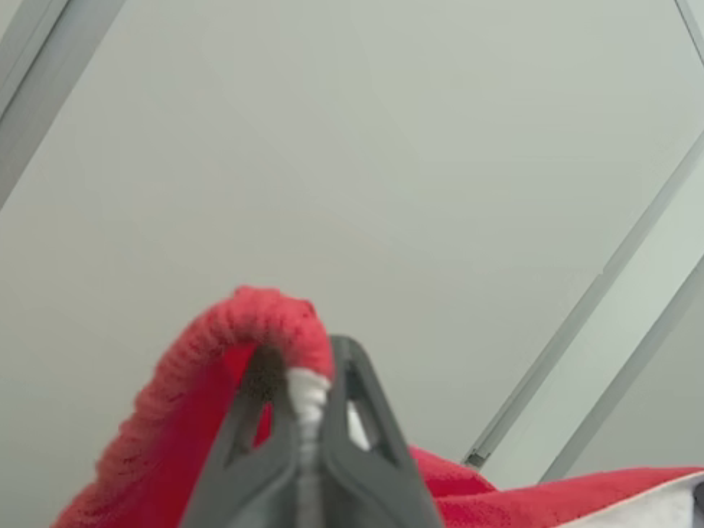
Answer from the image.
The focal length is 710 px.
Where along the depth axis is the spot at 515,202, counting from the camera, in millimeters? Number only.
1012
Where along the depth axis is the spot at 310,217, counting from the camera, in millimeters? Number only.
803
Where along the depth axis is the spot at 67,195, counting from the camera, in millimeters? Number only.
622
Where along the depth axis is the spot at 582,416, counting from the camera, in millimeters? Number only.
1202
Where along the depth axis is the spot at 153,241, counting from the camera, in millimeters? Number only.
694
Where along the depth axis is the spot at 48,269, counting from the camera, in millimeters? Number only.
640
